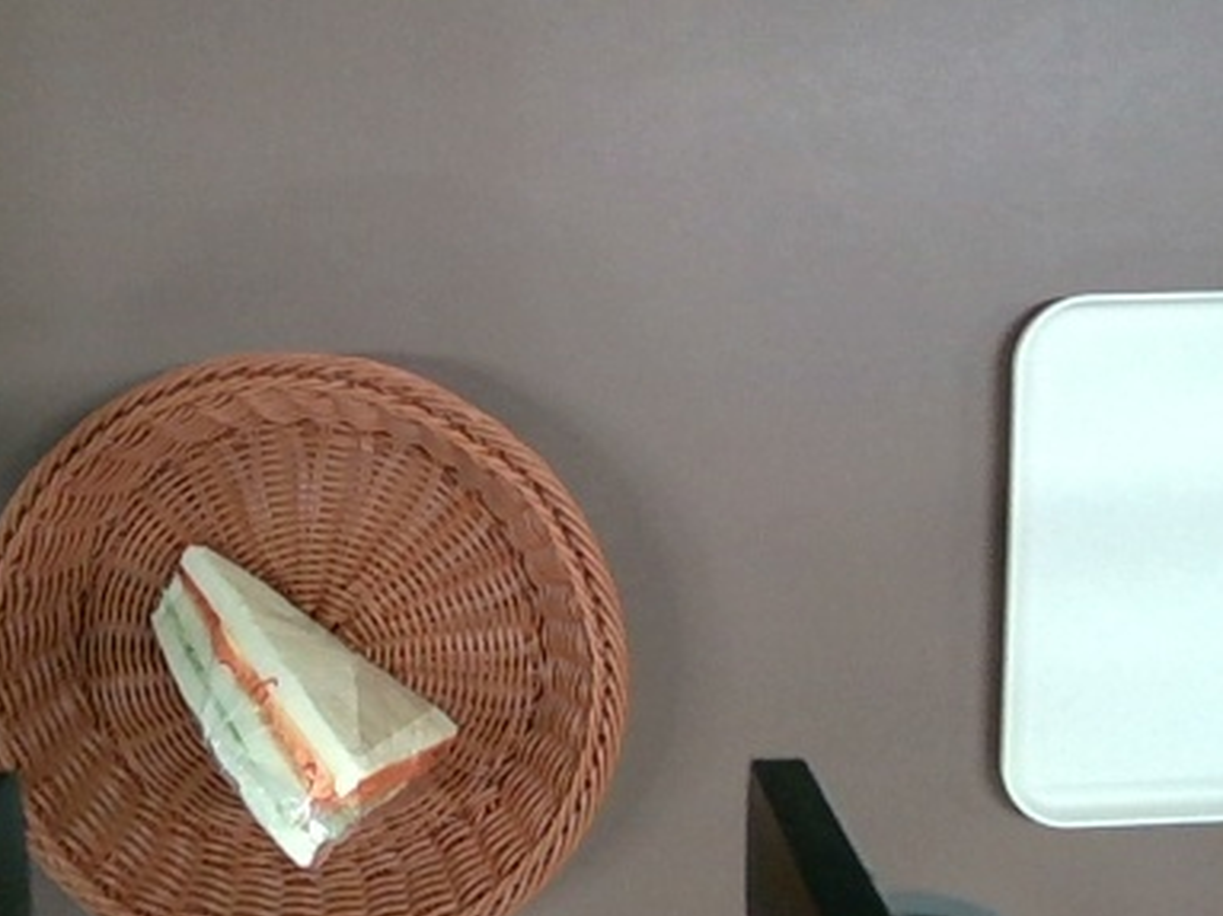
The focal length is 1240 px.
**What sign is the sandwich's horizontal offset from centre if leftward counts as positive, positive or negative?**
Positive

**If this photo were printed on thin paper and viewed from the front, which side would the sandwich be on, left or right?**
Left

